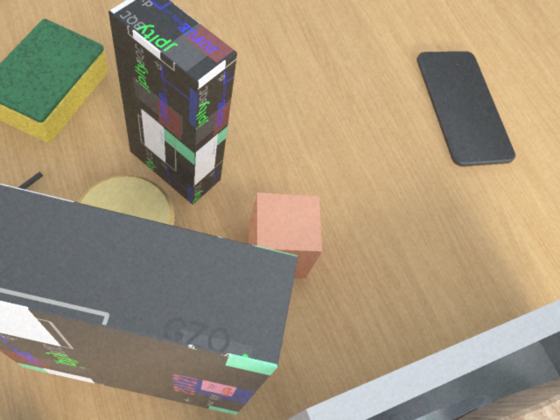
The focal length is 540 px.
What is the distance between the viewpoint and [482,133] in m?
0.603

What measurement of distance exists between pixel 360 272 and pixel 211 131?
198mm

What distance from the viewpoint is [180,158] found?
45.8 centimetres

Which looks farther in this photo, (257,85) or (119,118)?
(257,85)

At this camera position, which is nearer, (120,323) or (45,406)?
(120,323)

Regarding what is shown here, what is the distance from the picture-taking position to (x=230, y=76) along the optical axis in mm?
389

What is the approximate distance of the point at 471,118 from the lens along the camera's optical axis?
61.1 cm

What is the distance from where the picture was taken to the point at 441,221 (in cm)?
55.2

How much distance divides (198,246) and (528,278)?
1.314ft

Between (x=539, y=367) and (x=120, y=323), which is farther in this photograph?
(x=539, y=367)

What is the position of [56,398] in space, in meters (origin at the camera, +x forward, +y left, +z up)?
(0.421, 0.176, -0.148)

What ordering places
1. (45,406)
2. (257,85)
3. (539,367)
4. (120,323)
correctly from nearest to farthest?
(120,323) → (45,406) → (539,367) → (257,85)

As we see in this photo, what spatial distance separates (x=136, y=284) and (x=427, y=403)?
1.034ft

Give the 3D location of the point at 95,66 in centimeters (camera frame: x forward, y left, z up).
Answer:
(53.4, 18.4, 14.4)

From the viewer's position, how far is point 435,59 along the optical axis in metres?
0.643

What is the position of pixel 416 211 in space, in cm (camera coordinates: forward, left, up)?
(55.3, -14.0, -0.1)

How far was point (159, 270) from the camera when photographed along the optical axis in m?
0.259

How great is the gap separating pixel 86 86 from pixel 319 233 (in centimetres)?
28.1

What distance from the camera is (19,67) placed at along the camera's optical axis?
0.504 meters

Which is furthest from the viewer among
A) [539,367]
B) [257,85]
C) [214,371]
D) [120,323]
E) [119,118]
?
[257,85]

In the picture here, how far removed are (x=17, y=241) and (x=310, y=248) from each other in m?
0.239

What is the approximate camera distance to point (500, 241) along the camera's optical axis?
1.814ft

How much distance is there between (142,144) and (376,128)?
0.839 feet
